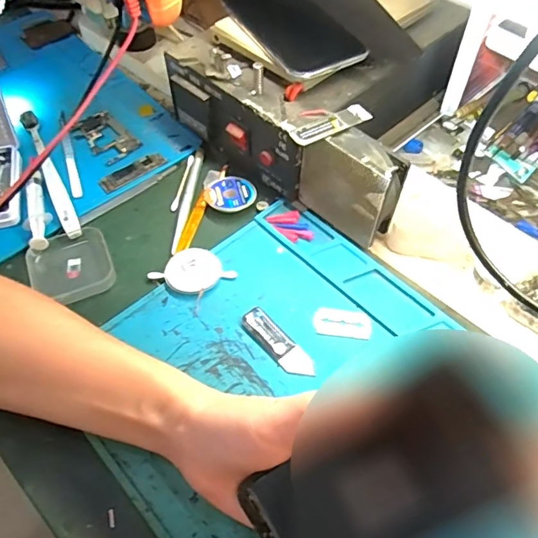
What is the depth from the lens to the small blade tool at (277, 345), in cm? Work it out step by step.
Opposite edges: (246, 312), (311, 376)
Real size across the view: about 6.7 cm
Size in pixels = sqrt((311 - 246)^2 + (376 - 312)^2) = 91 px
Focal length: about 490 px
Distance from the camera = focal length * real size / size in pixels = 490 * 6.7 / 91 = 36.1 cm
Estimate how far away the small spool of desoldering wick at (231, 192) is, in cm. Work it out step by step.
Opposite edges: (204, 194), (257, 194)
Real size across the view: about 4.9 cm
Size in pixels = 257 - 204 = 53 px
Distance from the camera = focal length * real size / size in pixels = 490 * 4.9 / 53 = 45.3 cm
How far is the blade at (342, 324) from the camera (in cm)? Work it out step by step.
Opposite edges: (312, 320), (371, 327)
Real size across the view: about 4.5 cm
Size in pixels = sqrt((371 - 312)^2 + (327 - 320)^2) = 59 px
Distance from the camera = focal length * real size / size in pixels = 490 * 4.5 / 59 = 37.4 cm
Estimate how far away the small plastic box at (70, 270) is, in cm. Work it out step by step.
Opposite edges: (29, 280), (110, 253)
Real size across the view: about 7.0 cm
Size in pixels = sqrt((110 - 29)^2 + (280 - 253)^2) = 85 px
Distance from the camera = focal length * real size / size in pixels = 490 * 7.0 / 85 = 40.4 cm
